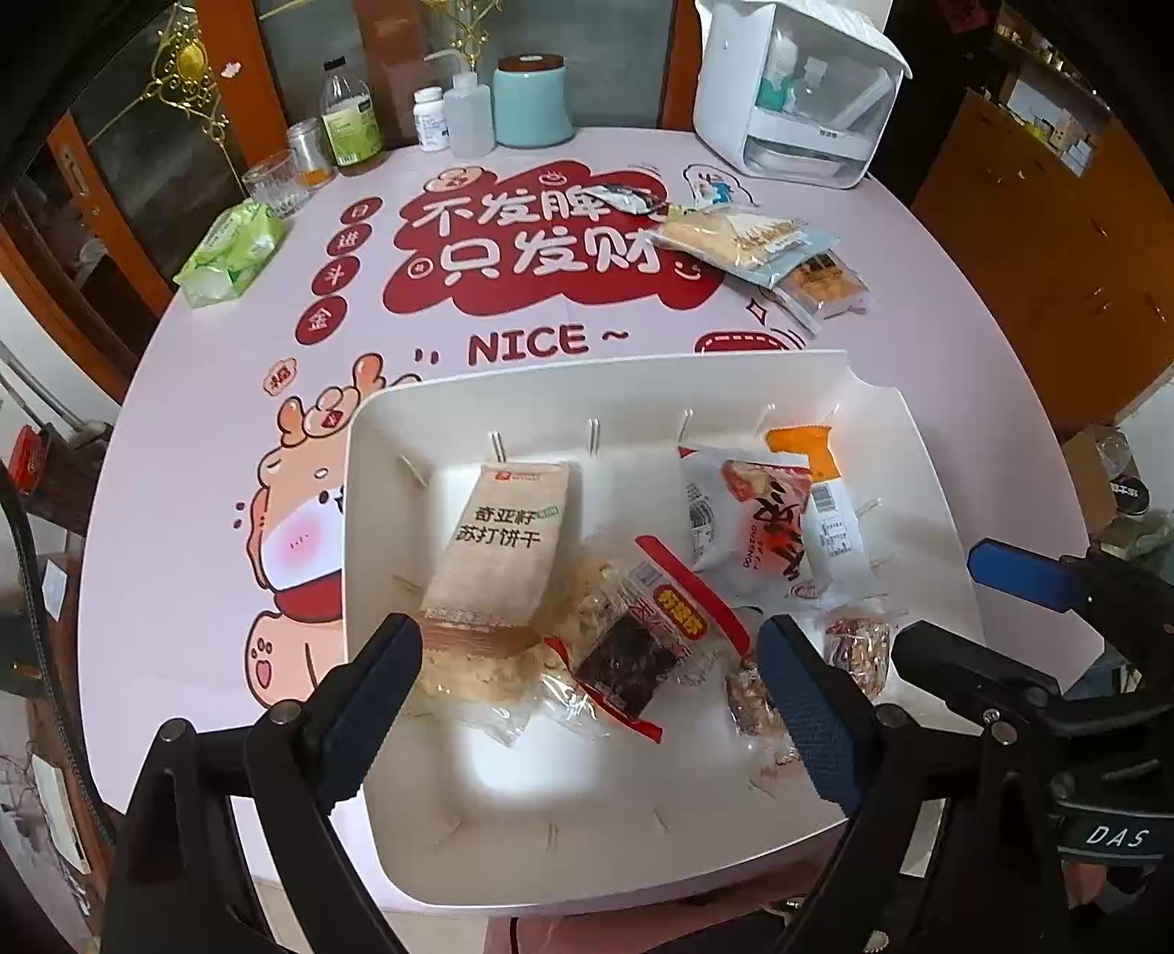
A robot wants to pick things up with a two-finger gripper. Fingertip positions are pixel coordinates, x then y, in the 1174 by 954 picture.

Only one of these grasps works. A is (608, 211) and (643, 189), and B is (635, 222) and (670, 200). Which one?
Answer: A

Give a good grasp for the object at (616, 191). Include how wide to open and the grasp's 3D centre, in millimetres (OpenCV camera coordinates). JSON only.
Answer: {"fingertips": [[605, 208], [643, 189]], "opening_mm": 69, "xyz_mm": [45, -324, 413]}

